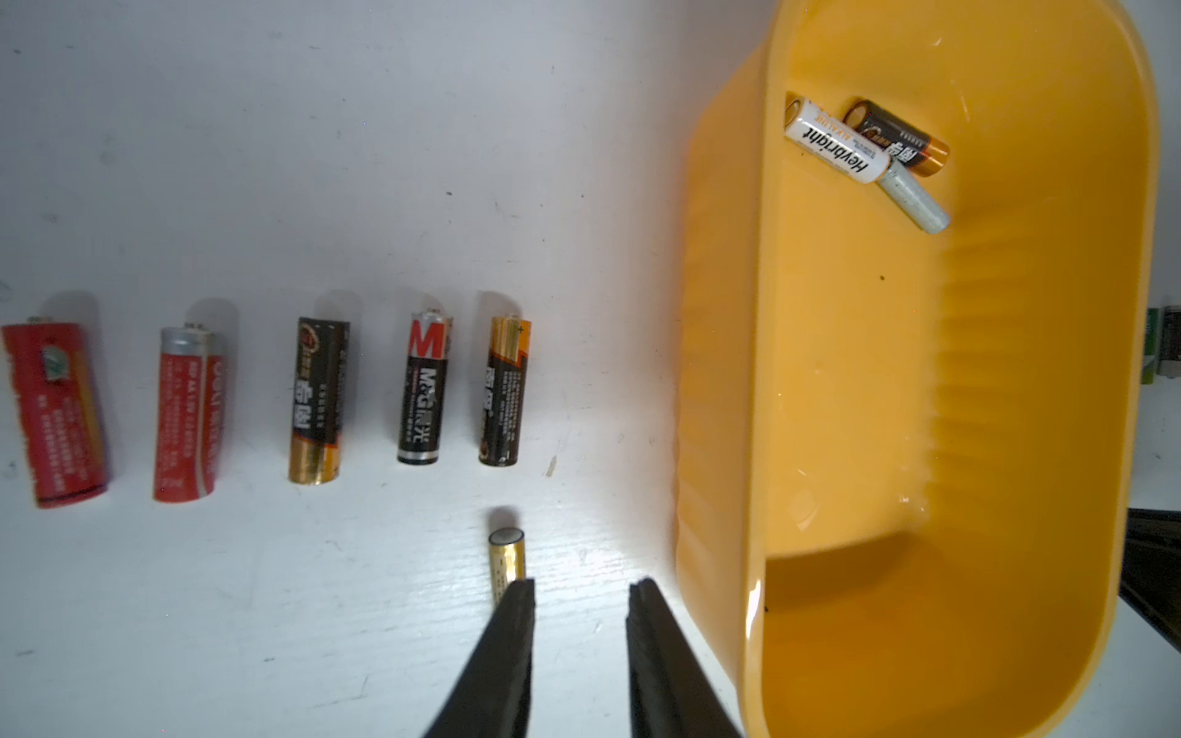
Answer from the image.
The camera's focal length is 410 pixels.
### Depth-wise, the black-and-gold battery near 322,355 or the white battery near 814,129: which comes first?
black-and-gold battery

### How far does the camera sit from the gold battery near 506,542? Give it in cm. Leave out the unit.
14.8

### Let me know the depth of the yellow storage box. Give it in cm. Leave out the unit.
20.3

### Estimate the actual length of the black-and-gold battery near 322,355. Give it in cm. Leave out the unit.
4.8

